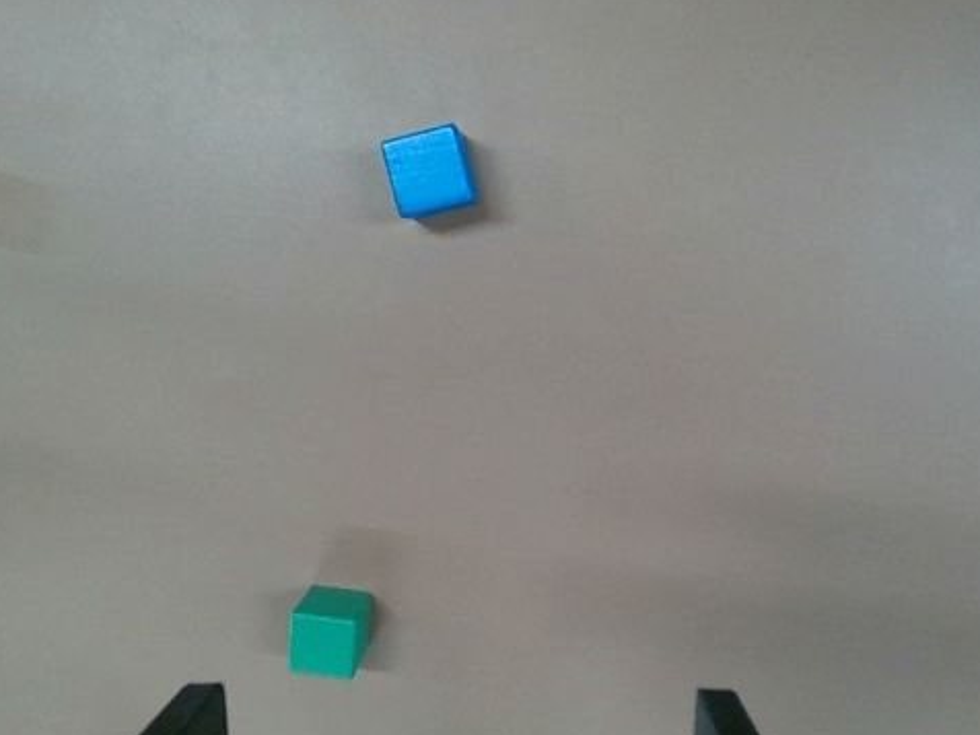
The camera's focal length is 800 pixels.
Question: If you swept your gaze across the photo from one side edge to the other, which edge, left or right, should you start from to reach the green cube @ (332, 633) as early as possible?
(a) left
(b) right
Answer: a

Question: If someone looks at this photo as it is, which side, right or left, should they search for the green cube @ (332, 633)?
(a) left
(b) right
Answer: a

